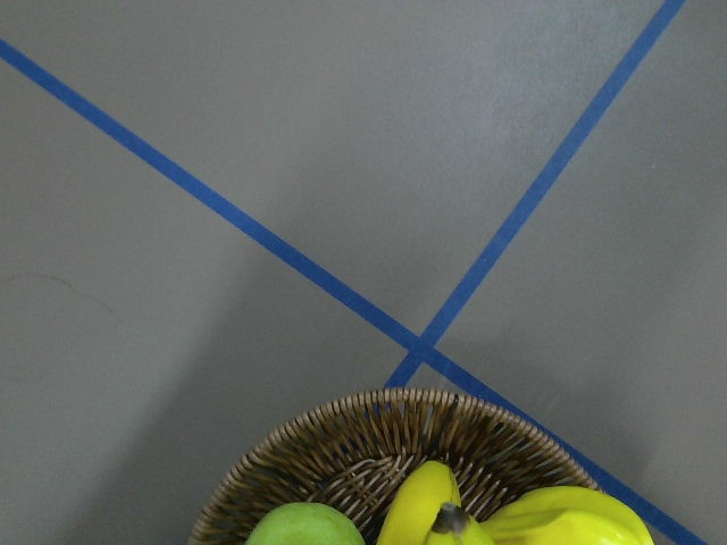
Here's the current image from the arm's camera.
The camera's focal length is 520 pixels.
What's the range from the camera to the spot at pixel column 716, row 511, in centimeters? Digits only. 29.5
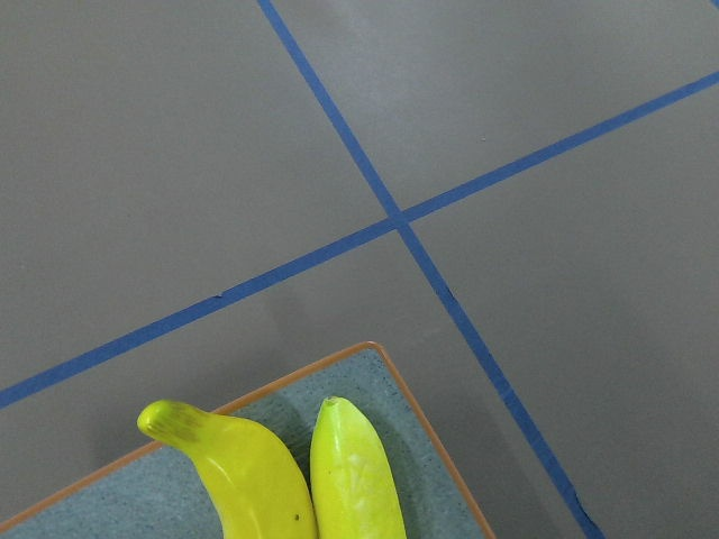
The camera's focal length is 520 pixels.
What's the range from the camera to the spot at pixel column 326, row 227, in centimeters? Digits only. 36.7
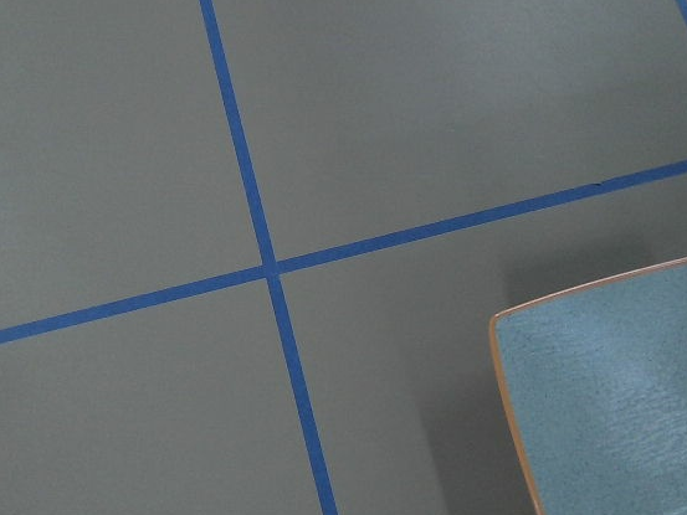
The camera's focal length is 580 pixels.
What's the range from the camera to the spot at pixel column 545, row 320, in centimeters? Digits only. 38.2
